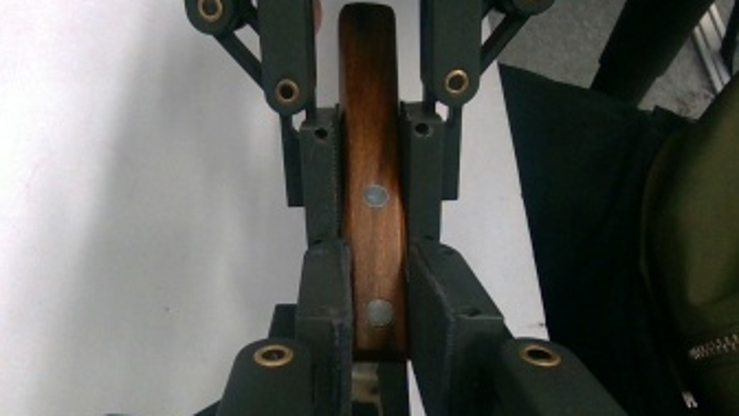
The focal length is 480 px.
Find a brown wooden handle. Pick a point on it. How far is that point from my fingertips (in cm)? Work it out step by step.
Where the fingertips would meet: at (377, 276), depth ≈ 11.2 cm
Brown wooden handle: at (374, 216), depth ≈ 9.3 cm
Ahead = object depth - fingertip depth = 9.3 - 11.2 = -1.9 cm
Right of the fingertips ≈ -0.2 cm
Down from the fingertips ≈ -1.3 cm
Straight-line distance = √(ahead² + right² + down²) = √((-1.9)² + (-0.2)² + (-1.3)²) = 2.3 cm
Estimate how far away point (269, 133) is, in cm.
19.0
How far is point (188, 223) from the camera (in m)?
0.174
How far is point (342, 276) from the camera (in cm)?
8.1
